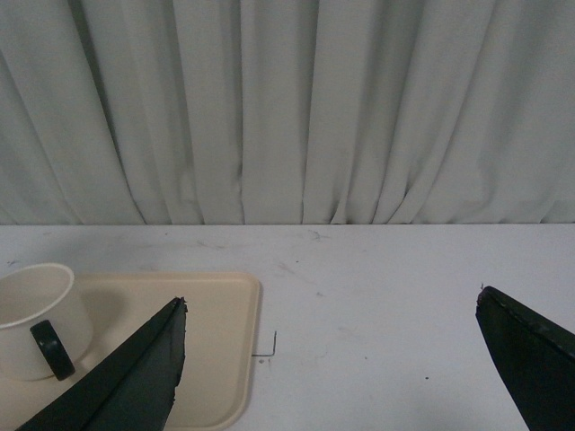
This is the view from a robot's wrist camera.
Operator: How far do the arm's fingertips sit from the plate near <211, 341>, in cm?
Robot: 34.8
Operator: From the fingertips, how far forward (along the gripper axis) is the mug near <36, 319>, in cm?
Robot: 15.6
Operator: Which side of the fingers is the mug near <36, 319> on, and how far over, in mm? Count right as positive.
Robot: -236
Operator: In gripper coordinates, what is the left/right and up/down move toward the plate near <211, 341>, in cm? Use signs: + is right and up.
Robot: (-9.7, -26.0)
